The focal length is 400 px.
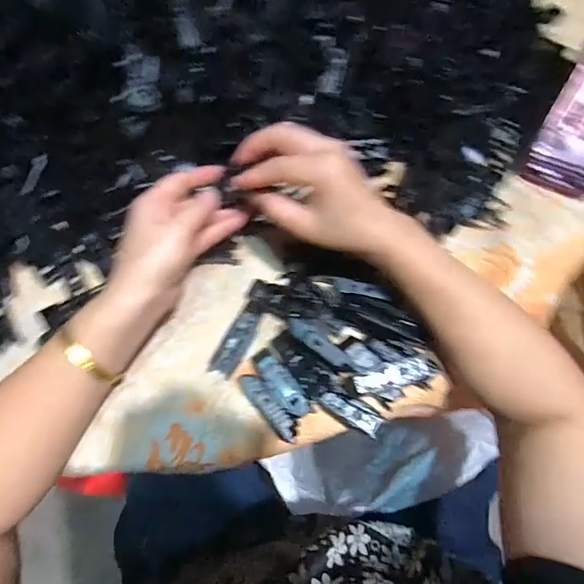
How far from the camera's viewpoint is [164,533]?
486 mm

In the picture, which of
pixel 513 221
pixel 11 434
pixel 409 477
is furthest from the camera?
pixel 409 477

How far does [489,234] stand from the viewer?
381 millimetres

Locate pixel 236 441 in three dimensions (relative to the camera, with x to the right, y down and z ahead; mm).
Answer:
(-45, 120, 321)

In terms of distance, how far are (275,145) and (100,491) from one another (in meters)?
0.581

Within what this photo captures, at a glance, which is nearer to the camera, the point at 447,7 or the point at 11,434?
the point at 11,434

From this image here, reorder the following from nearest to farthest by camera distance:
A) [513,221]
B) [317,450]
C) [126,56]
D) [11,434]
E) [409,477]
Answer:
[11,434] < [126,56] < [513,221] < [409,477] < [317,450]

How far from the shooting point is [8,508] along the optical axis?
10.59 inches

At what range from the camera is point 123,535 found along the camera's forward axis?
0.478m

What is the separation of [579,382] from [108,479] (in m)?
0.619

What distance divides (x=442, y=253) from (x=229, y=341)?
0.624 feet

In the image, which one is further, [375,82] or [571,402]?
[375,82]

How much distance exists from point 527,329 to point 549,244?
0.398 feet

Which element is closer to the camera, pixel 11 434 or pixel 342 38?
pixel 11 434

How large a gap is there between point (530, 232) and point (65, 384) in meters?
0.416

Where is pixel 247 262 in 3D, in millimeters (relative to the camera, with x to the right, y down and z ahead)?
(-42, -28, 372)

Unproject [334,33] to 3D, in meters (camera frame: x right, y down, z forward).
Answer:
(0.040, -0.242, 0.373)

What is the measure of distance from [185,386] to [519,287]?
30.8 cm

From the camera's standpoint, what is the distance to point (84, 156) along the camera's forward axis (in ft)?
1.145

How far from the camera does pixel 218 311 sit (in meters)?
0.357

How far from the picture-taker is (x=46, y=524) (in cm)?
90.7

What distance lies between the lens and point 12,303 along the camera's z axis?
0.353 metres

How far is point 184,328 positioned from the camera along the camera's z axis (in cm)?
35.1
